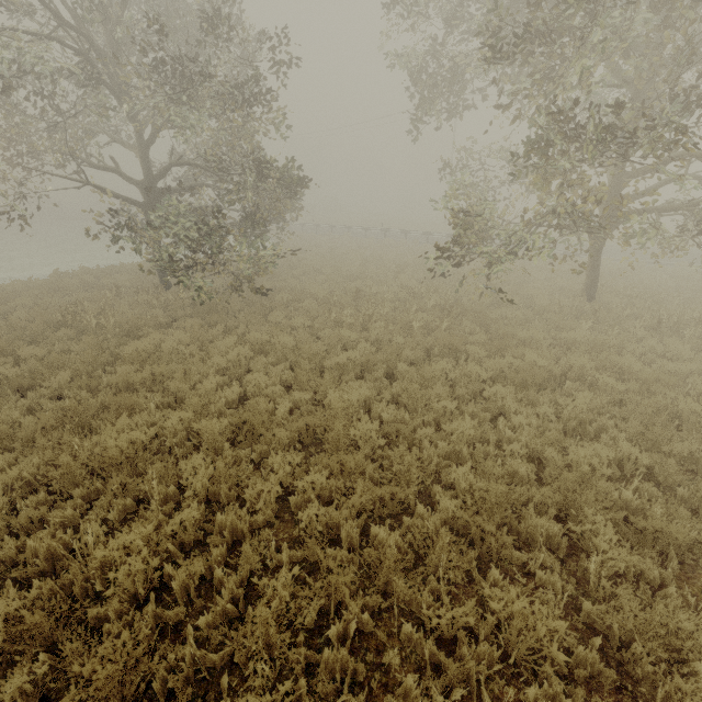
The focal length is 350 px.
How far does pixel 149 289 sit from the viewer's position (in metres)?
14.2

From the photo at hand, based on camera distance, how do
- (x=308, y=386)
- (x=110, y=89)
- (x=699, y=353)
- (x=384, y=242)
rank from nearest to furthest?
(x=308, y=386) < (x=699, y=353) < (x=110, y=89) < (x=384, y=242)

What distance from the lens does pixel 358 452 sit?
5.59m

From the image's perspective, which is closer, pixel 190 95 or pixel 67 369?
pixel 67 369

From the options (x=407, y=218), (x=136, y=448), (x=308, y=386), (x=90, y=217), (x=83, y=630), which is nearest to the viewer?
(x=83, y=630)

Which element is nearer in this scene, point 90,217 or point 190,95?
point 190,95

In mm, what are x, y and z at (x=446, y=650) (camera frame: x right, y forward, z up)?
(918, 3357, -2870)

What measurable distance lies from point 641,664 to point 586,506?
1.55m

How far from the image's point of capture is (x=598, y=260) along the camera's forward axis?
11.9 meters

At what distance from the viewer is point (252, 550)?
412 cm

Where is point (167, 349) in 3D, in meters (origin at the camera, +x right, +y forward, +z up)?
(-4.44, 8.48, 0.04)

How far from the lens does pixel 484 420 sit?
259 inches

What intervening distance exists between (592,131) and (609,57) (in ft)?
9.52

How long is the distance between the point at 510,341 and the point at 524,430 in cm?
371

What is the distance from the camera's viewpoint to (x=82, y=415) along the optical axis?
6.23 metres

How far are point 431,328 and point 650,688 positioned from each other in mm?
8455

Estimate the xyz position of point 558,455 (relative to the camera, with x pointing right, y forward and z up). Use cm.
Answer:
(315, 532, -159)

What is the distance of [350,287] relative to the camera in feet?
45.2

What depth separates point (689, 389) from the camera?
741 cm

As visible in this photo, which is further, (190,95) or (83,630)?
(190,95)

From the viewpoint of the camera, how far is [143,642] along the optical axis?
10.1 ft

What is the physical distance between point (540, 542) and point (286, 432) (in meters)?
3.80
